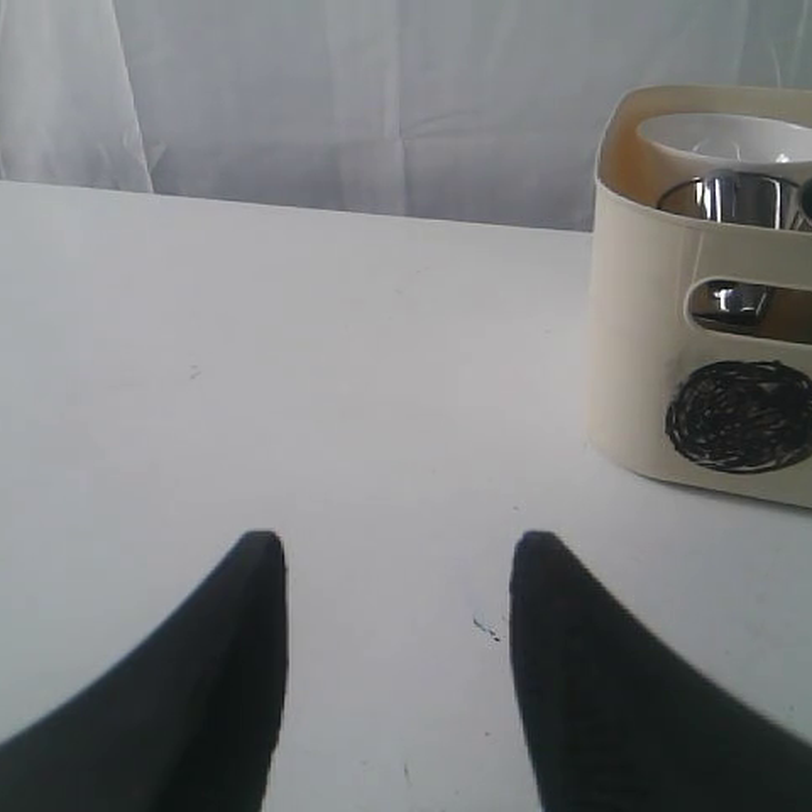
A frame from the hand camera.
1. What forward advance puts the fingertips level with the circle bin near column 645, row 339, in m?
Around 0.297 m
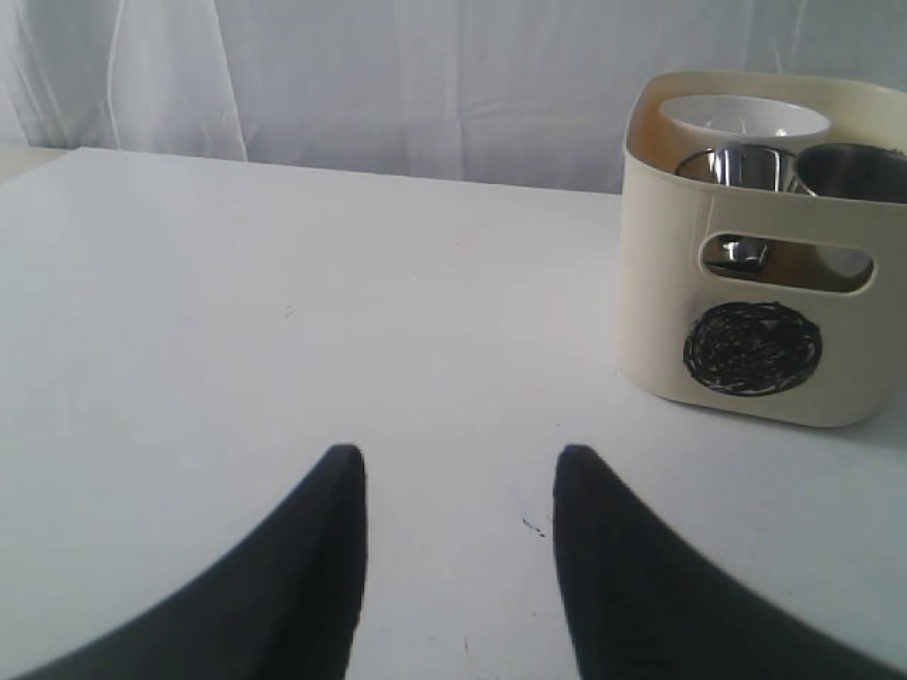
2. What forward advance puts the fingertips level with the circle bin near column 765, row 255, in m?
Around 0.361 m
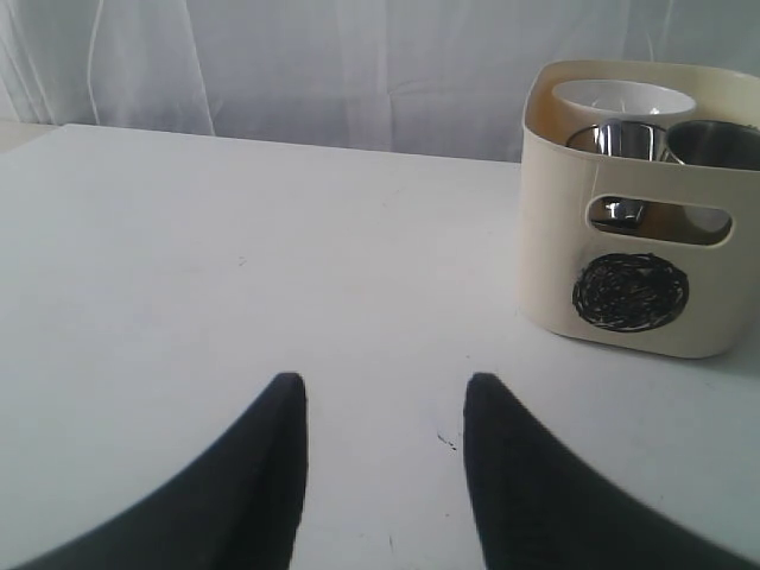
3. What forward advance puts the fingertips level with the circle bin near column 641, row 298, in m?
Around 0.274 m
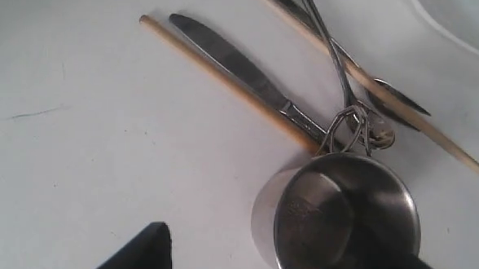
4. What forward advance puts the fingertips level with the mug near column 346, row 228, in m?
Around 0.146 m
